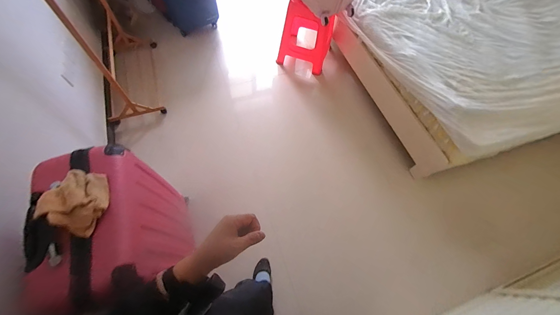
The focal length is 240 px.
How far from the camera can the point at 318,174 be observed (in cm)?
243.2

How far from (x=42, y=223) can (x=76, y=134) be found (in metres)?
1.25

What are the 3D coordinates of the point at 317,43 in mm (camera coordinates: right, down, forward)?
(268, -823, 1719)

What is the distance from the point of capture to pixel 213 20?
6.478 feet

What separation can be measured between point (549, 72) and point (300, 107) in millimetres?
1754

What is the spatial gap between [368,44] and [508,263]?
1634mm

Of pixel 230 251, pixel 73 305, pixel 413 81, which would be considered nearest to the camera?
pixel 230 251

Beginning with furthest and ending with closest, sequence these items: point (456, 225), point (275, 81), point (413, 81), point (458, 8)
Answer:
point (275, 81) → point (456, 225) → point (458, 8) → point (413, 81)

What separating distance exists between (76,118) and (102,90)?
24.3cm

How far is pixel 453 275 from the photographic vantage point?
1509 mm

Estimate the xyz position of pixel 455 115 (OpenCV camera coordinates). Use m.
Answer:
(0.845, -0.201, 1.148)

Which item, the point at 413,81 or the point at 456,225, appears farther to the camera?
the point at 456,225

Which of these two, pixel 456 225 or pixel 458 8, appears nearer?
pixel 458 8

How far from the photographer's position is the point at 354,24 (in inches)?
64.00

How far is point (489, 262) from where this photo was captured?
1.53 m

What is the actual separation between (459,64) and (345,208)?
138.8 centimetres

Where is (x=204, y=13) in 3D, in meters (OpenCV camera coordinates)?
(-0.600, -1.149, 1.903)

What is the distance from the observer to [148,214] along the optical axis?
72.6 centimetres

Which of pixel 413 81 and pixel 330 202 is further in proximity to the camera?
pixel 330 202

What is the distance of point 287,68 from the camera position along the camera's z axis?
7.502ft

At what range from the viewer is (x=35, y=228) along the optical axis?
0.60 metres

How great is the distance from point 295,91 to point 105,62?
5.215 ft

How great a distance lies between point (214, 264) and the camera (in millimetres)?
398
